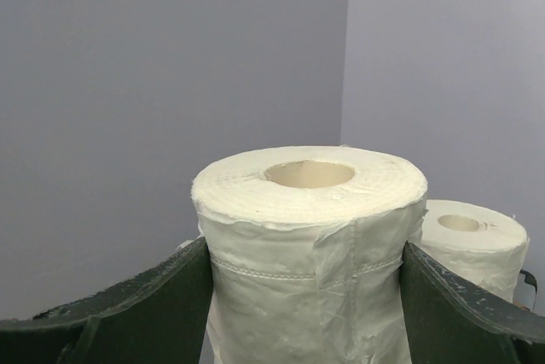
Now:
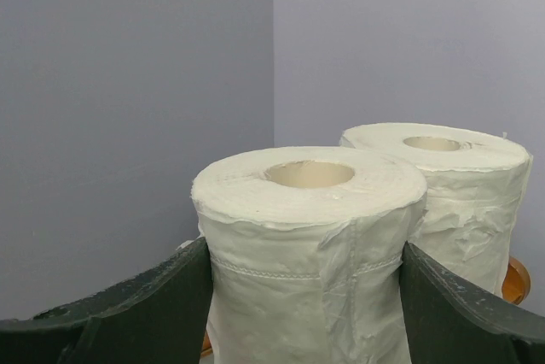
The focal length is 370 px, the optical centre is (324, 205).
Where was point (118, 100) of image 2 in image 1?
hidden
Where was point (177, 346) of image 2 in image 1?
on the gripper
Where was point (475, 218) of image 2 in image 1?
[483, 281]
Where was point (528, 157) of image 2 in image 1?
[525, 240]
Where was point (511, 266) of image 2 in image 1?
hidden
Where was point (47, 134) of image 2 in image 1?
[182, 187]
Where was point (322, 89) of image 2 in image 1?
[381, 144]
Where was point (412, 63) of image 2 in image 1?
[459, 128]
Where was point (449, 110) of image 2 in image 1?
[491, 169]
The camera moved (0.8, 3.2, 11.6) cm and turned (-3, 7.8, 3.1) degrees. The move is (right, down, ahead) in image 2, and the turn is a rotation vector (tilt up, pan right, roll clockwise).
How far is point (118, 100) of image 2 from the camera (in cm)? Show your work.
In image 1: hidden, so can't triangulate
Depth by eye ≈ 41.8 cm
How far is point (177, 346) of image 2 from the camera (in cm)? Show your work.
In image 1: it moves with the camera, so can't triangulate
Depth by eye ≈ 10.3 cm
